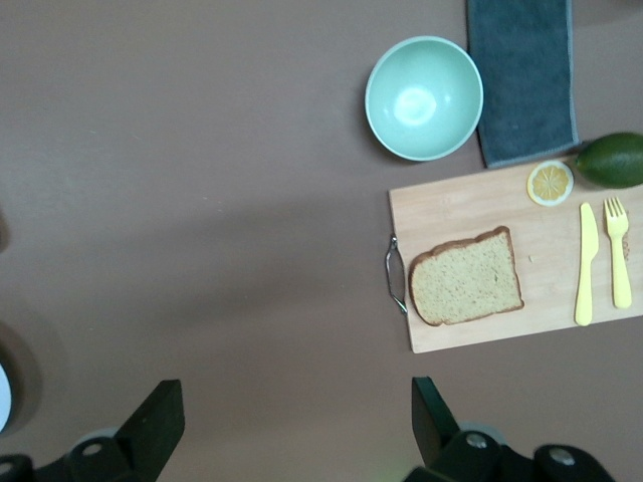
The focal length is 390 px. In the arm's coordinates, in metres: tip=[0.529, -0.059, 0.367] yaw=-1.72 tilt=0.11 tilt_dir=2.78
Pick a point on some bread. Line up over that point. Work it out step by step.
Bread: pixel (463, 281)
Going straight down, the gripper lands at: (318, 227)
Offset right in the picture ~ 0.195 m
Offset up in the picture ~ -0.074 m
Picture right, in the arm's axes = (cos(yaw), sin(yaw)) = (cos(-1.72), sin(-1.72)) = (-0.149, -0.989)
Picture up, in the arm's axes = (-sin(yaw), cos(yaw)) = (0.989, -0.149)
Move = offset right * picture right + offset up * picture up = 0.195 * (-0.149, -0.989) + (-0.074) * (0.989, -0.149) = (-0.102, -0.182) m
New position = tip + move = (0.529, -0.059) + (-0.102, -0.182) = (0.427, -0.241) m
Distance to move = sqrt((-0.102)**2 + (-0.182)**2) = 0.209 m
Already lined up (within 0.02 m)? 0.209 >= 0.02, so no
